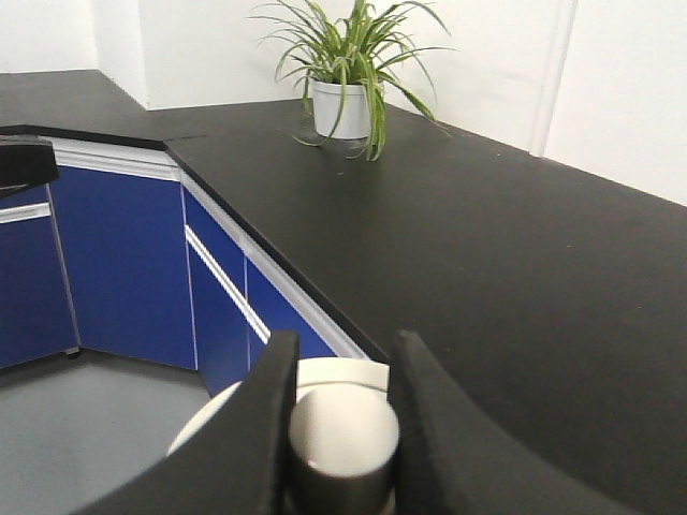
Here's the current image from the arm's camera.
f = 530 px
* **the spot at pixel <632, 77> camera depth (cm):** 103.0
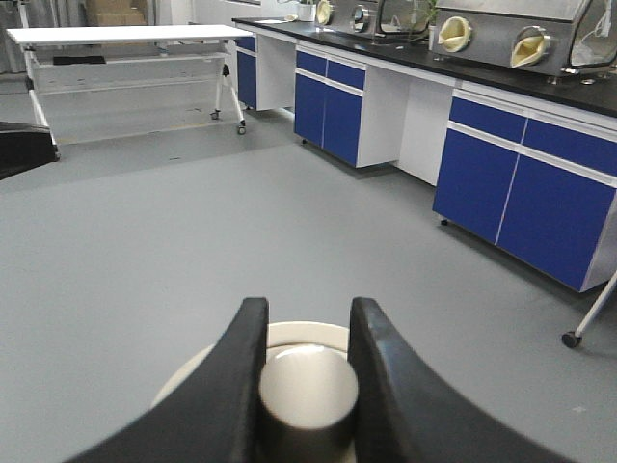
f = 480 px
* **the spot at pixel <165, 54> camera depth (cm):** 326.4
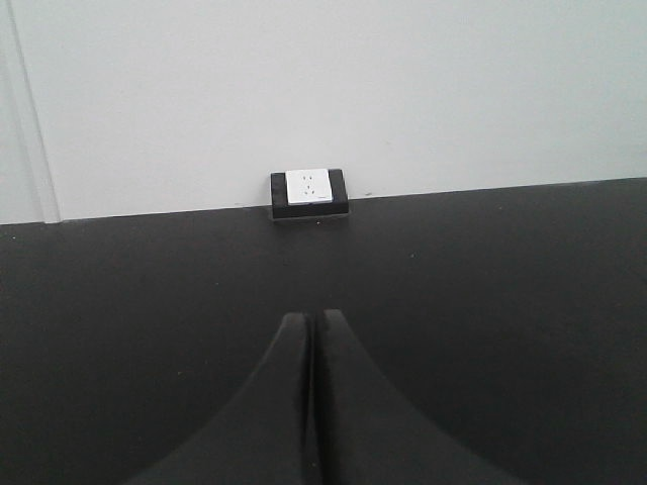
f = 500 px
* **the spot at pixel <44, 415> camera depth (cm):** 46.0
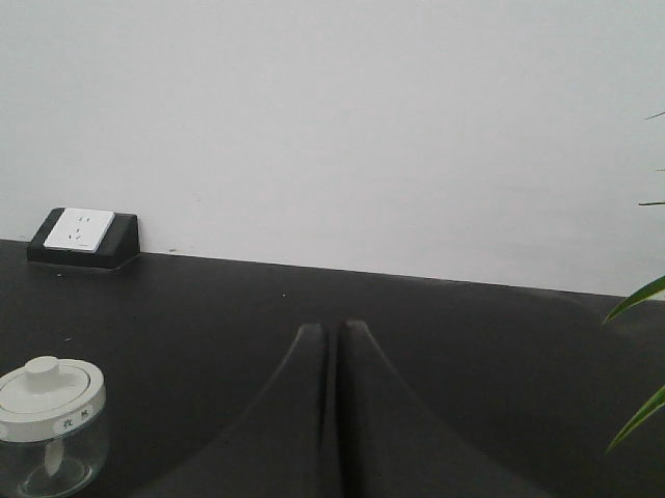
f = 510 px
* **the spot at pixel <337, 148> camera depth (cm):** 82.4
